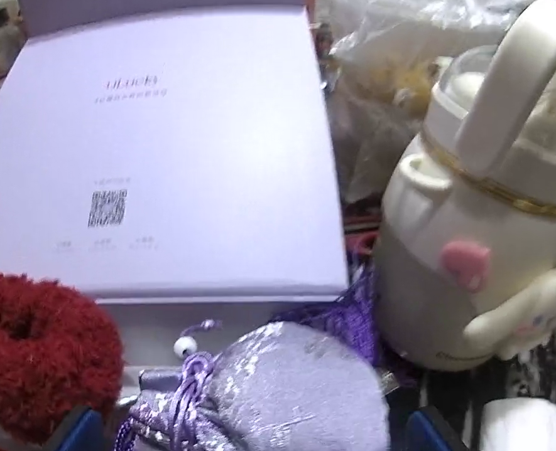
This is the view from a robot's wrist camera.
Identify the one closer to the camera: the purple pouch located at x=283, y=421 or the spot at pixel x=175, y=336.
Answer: purple pouch located at x=283, y=421
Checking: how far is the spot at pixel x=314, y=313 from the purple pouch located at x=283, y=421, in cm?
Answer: 8.2
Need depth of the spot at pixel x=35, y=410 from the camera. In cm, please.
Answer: 9.8
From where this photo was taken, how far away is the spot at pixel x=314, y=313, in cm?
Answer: 16.3
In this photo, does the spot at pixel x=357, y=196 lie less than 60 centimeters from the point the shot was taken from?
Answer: yes
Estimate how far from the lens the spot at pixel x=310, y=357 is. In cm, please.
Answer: 10.0
